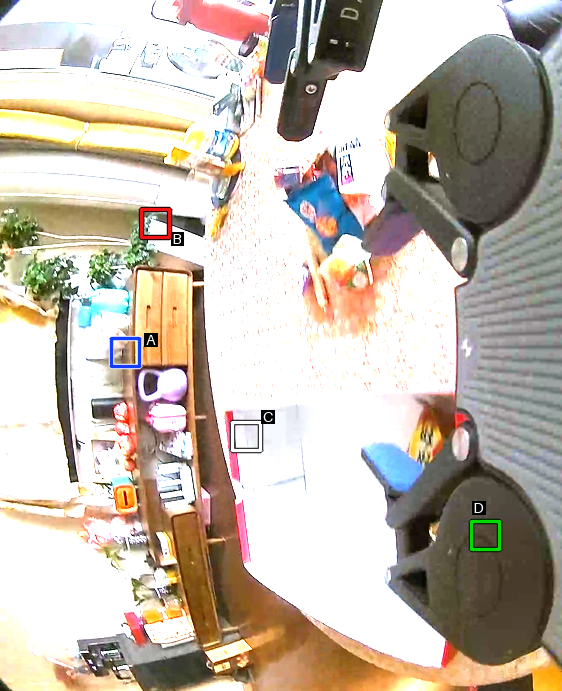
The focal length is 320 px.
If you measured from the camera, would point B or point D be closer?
Point D.
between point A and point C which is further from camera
Point A, I'd say.
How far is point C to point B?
1635mm
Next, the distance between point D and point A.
1840mm
